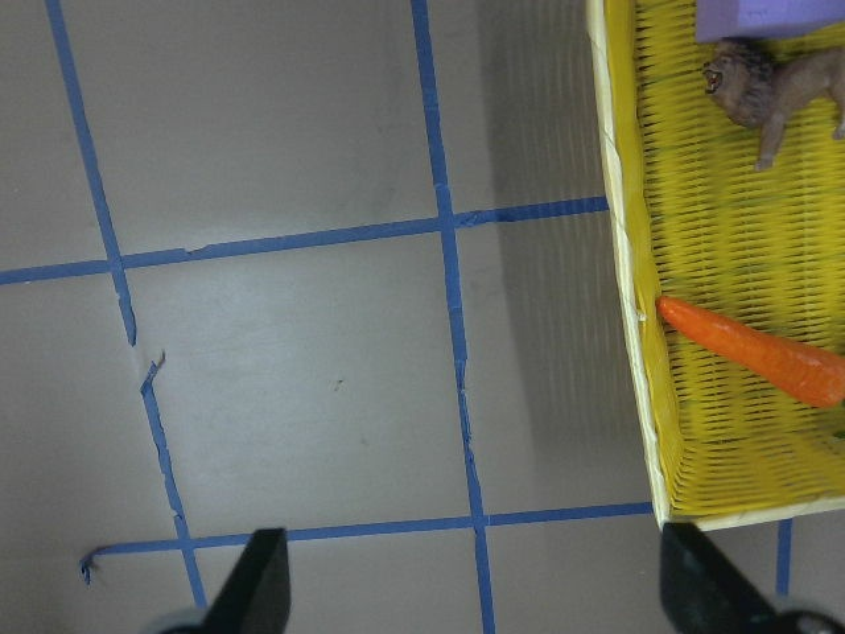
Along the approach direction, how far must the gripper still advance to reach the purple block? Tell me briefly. Around 8.0 inches to go.
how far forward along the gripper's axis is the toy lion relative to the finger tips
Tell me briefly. 8.5 inches or so.
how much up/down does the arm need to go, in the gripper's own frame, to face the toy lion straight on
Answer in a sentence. Jog 6.7 inches up.
